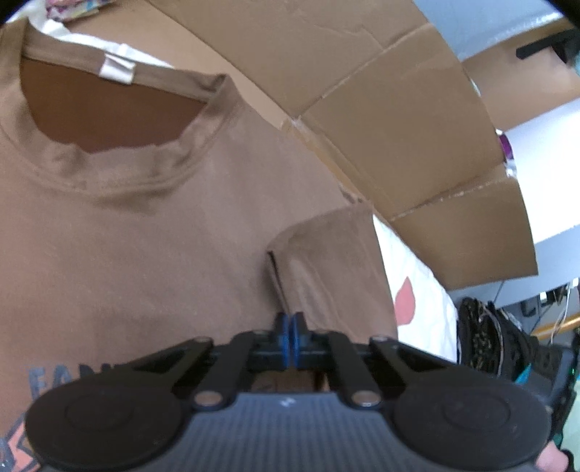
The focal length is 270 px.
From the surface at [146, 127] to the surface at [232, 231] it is 84 millimetres.
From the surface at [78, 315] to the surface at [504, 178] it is 414 millimetres.
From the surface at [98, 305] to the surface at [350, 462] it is 109 millimetres.
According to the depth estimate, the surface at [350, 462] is 35 millimetres from the camera.
